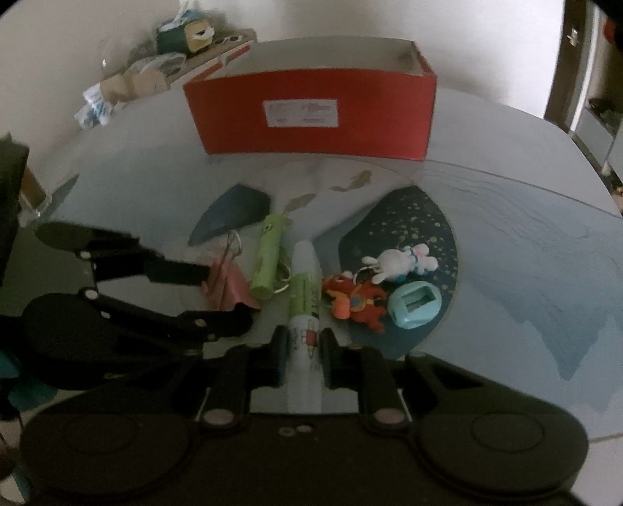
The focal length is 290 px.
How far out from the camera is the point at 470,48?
2.375ft

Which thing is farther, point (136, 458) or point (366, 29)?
point (366, 29)

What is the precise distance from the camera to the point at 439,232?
230 mm

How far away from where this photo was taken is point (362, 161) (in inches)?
11.75

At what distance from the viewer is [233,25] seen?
35.29 inches

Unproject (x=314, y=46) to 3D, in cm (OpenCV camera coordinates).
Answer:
(1.2, -34.6, 36.1)

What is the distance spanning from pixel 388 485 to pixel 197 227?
10.52 inches

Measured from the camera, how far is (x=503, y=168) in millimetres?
277

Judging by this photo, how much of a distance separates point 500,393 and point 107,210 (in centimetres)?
42.1

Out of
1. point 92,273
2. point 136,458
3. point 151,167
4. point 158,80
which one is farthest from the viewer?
point 158,80

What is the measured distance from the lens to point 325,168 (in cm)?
29.7

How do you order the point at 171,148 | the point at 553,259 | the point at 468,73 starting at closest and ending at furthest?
the point at 553,259 → the point at 171,148 → the point at 468,73

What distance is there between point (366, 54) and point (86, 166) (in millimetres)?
550

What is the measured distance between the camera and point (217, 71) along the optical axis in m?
0.31

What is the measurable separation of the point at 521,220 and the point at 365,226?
16.6cm

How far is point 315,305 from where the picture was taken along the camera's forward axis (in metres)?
0.16

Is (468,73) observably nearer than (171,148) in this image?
No

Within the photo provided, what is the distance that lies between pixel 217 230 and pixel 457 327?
0.716 feet

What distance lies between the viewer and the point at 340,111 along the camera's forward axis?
261 millimetres

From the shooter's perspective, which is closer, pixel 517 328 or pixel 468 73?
pixel 517 328

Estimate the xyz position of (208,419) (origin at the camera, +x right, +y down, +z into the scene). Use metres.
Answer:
(-0.023, 0.036, 0.058)

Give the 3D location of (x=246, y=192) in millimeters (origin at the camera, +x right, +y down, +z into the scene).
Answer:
(-61, -75, 288)

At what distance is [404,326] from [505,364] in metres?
0.08
